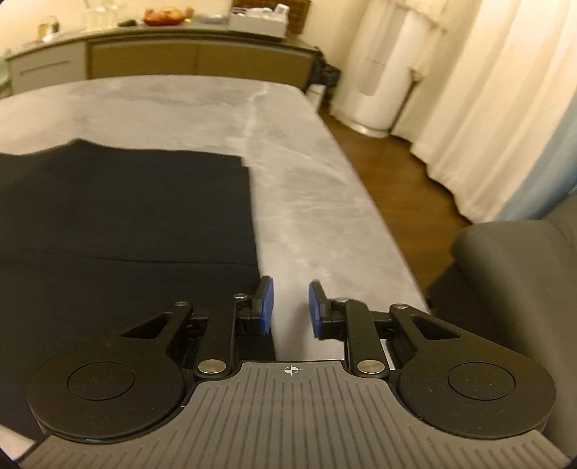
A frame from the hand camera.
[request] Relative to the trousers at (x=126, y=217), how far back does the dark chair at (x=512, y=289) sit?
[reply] The front-to-back separation from the trousers at (x=126, y=217) back to the dark chair at (x=512, y=289) is 20.2 cm.
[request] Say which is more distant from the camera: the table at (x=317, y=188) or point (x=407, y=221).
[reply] Depth comparison of the table at (x=317, y=188) and point (x=407, y=221): the farther is point (x=407, y=221).
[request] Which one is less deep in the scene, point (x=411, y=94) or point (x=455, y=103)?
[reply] Between point (x=411, y=94) and point (x=455, y=103), the one that comes first in depth is point (x=455, y=103).
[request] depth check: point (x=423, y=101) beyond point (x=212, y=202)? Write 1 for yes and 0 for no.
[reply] 1
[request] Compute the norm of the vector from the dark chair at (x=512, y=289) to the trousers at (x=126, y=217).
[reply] In the real scene, the dark chair at (x=512, y=289) and the trousers at (x=126, y=217) are separated by 59.2 cm, point to point.
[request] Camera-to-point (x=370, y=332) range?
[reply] Point (x=370, y=332) lies at roughly 7.2 cm from the camera.
